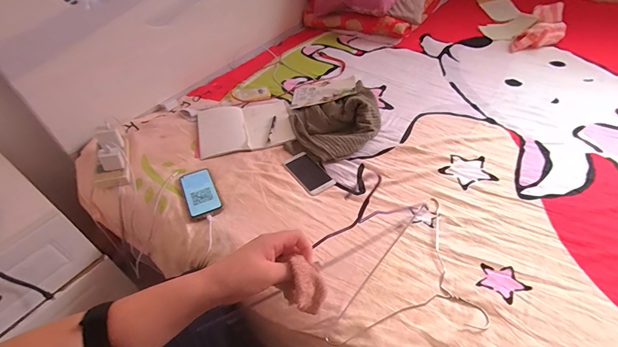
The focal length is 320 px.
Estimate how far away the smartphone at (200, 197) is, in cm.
78.4
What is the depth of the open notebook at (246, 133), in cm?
96.4
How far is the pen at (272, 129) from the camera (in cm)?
96.2
